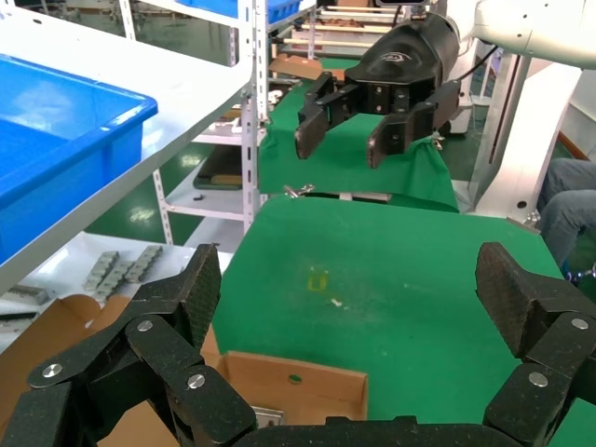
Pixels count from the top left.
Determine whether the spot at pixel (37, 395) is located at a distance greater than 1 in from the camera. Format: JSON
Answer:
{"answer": true}
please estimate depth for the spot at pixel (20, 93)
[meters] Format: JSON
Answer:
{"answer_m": 0.441}
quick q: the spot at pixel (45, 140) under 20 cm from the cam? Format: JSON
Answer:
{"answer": false}
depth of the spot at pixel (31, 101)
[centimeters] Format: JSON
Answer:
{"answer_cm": 44.1}
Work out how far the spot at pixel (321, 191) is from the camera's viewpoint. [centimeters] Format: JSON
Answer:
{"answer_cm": 147.5}
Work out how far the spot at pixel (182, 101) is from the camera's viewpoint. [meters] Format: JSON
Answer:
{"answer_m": 0.595}
